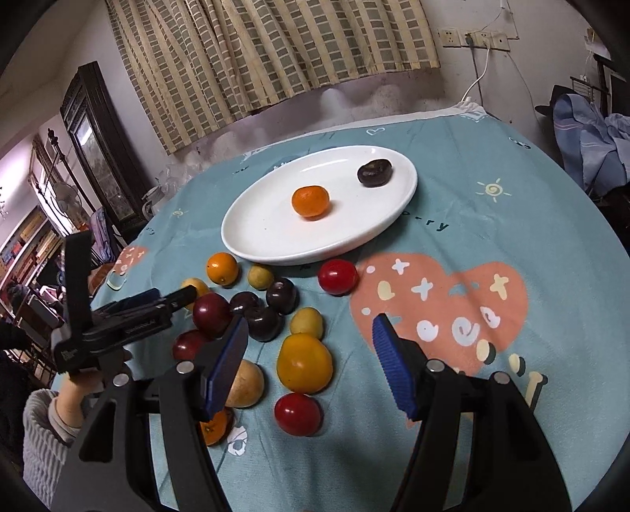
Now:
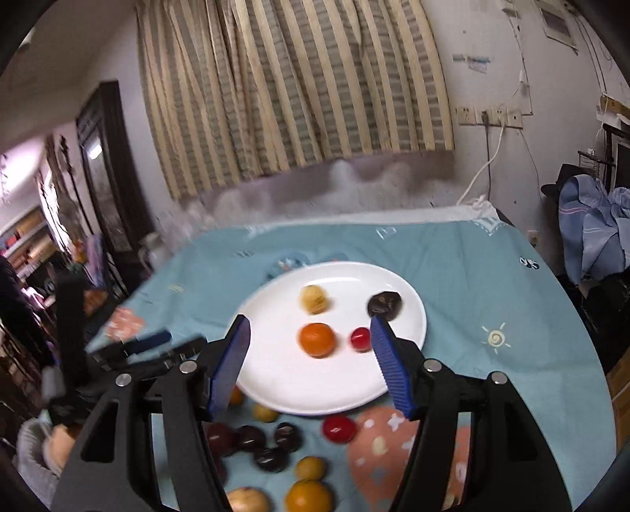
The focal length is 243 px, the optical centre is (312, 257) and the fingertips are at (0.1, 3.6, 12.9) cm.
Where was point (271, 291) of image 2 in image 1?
[266, 181]
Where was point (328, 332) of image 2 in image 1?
[322, 191]
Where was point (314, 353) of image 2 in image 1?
[309, 214]
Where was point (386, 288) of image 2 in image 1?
[375, 157]
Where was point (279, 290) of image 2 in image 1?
[273, 179]
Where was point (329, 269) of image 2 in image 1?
[320, 157]
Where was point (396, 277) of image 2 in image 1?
[385, 149]
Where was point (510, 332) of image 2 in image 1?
[507, 186]
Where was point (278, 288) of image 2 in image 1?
[273, 178]
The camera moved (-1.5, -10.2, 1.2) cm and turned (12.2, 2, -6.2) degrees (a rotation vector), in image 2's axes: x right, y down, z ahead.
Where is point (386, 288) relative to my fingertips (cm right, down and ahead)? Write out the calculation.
Same point in image 1: (375, 157)
Lens distortion: too large to triangulate
Depth by eye ≈ 33.6 cm
Right of the camera ≈ 10.7 cm
Down from the camera ≈ 4.6 cm
Offset = (right, down, depth) − fingertips = (10.7, 4.6, 33.6) − (0.1, 3.6, 12.9) = (10.6, 1.0, 20.7) cm
Between the fingers? no
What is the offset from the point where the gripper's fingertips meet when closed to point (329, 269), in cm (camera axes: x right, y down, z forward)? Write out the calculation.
Same point in image 1: (320, 157)
Lens distortion: too large to triangulate
Depth by eye ≈ 39.3 cm
Right of the camera ≈ 2.9 cm
Down from the camera ≈ 2.1 cm
Offset = (right, down, depth) − fingertips = (2.9, 2.1, 39.3) − (0.1, 3.6, 12.9) = (2.8, -1.5, 26.4) cm
Between the fingers? no
